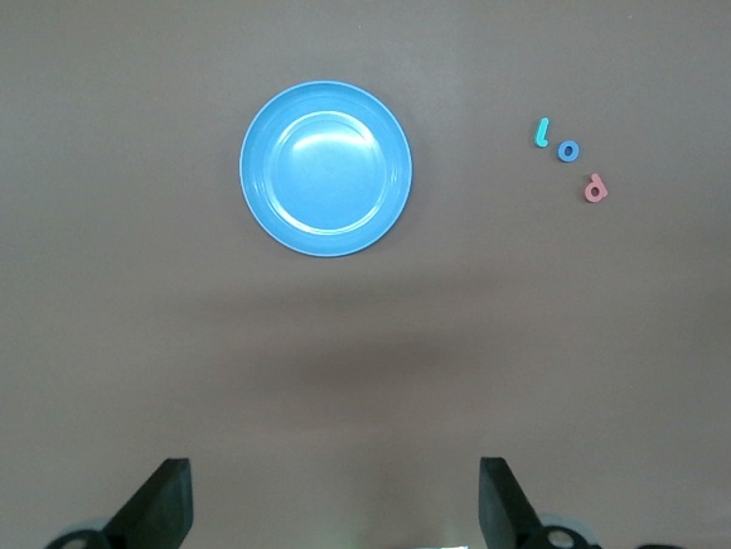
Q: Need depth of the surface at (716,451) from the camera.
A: Approx. 67.5 cm
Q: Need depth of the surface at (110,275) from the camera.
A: Approx. 60.8 cm
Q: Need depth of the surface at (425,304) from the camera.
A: Approx. 62.4 cm
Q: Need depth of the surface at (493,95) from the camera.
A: Approx. 57.6 cm
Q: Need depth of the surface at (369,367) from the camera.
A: Approx. 63.9 cm
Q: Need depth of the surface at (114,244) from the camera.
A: Approx. 60.1 cm
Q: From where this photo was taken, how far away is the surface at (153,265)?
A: Approx. 60.7 cm
